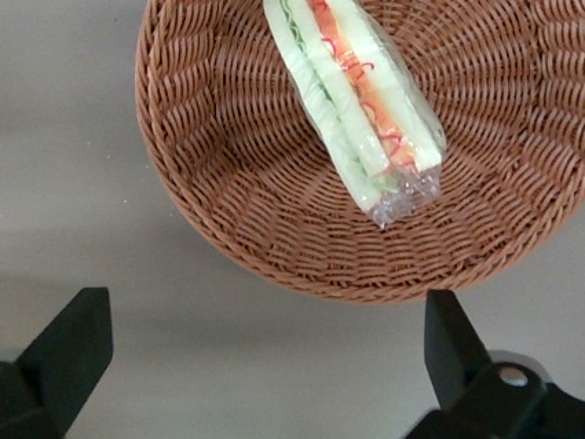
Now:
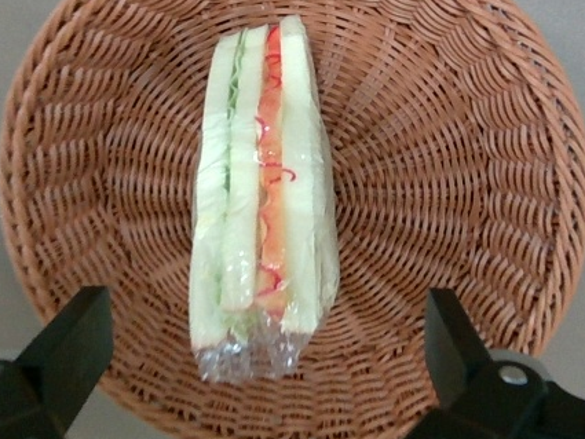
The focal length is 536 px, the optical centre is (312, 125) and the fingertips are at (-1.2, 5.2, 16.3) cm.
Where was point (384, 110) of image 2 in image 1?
out of view
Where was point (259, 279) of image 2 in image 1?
[385, 145]
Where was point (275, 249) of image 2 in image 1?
[386, 119]
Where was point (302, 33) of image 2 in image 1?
out of view
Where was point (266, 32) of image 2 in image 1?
out of view
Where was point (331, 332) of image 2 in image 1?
[456, 177]
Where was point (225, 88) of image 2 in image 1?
[287, 31]
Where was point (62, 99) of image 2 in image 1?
[175, 103]
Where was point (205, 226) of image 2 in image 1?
[328, 130]
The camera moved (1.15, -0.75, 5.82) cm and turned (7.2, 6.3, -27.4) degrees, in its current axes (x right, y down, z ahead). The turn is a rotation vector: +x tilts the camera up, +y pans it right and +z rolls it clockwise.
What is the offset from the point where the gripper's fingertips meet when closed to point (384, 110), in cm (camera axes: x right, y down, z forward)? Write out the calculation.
Same point in image 1: out of view, so can't triangulate
Depth ≈ 28.4 cm
Right of the camera = (x - centre x) × depth / focal length = (384 - 312) × 28.4 / 536 = 3.8 cm
Down from the camera = (y - centre y) × depth / focal length = (110 - 125) × 28.4 / 536 = -0.8 cm
From the fingertips = (right, down, depth) - fingertips = (3.8, -0.8, 28.4) - (-1.2, 5.2, 16.3) = (5.0, -6.0, 12.1) cm
If I closed now, would that point be between the fingertips? no
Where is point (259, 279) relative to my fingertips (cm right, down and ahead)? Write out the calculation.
Same point in image 1: (385, 145)
Lens distortion: small
Without the rotation = (385, 145) rotated by (-7.2, -6.3, 27.4) degrees = (295, 228)
Disparity in y = 228 - 279 = -51 px
Pixels from centre = 228 - 125 = 103 px
Depth = (focal length × move down - pixels from centre × move ahead) / disparity = (536 × (-0.75) - 103 × 5.82) / (-51) = (-402 - 599.46) / (-51) = -1001.46 / (-51) = 19.6 cm
Right of the camera = (x - centre x) × depth / focal length = (259 - 312) × 19.6 / 536 = -1.9 cm
Down from the camera = (y - centre y) × depth / focal length = (279 - 125) × 19.6 / 536 = 5.6 cm
From the fingertips = (right, down, depth) - fingertips = (-1.9, 5.6, 19.6) - (-1.2, 5.2, 16.3) = (-0.7, 0.4, 3.3) cm
If I closed now, would that point be between the fingertips? no
